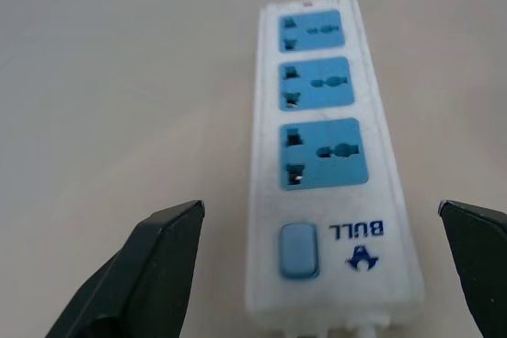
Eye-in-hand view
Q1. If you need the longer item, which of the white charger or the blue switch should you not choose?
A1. The blue switch

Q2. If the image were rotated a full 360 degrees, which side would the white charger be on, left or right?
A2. Right

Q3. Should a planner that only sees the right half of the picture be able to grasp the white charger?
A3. Yes

